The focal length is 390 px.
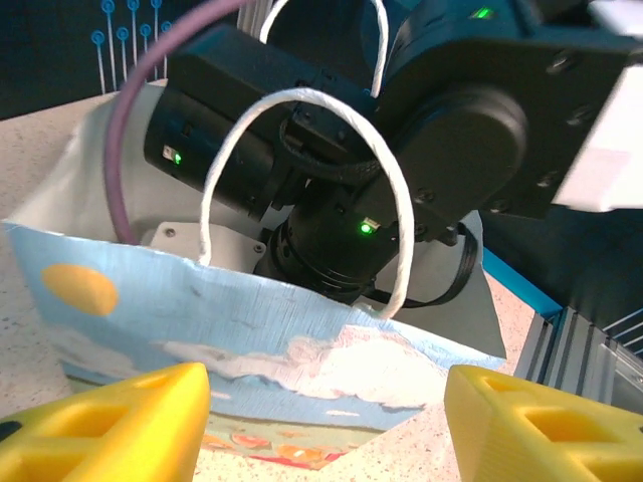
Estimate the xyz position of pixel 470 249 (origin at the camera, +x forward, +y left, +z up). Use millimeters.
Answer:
(195, -75, -5)

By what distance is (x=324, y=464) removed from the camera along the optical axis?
34.2cm

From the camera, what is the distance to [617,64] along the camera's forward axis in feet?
0.33

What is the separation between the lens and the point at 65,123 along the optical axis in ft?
1.72

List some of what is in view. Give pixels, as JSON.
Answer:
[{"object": "string handle", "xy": [303, 95]}]

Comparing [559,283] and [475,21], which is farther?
[559,283]

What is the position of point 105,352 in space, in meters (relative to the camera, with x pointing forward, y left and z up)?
(0.193, 0.107, -0.056)

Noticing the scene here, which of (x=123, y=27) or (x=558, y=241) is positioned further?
(x=558, y=241)

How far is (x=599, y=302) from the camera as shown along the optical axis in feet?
1.97

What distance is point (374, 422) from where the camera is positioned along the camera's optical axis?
230mm

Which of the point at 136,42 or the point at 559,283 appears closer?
the point at 136,42

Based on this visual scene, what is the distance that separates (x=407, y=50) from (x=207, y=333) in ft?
0.43

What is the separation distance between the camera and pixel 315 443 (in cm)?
27.8

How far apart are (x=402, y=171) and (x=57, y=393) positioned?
1.192ft

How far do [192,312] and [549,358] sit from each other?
566 mm

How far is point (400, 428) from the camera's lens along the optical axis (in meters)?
0.41

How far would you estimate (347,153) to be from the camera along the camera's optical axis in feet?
0.47

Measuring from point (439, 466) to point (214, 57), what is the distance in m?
0.43
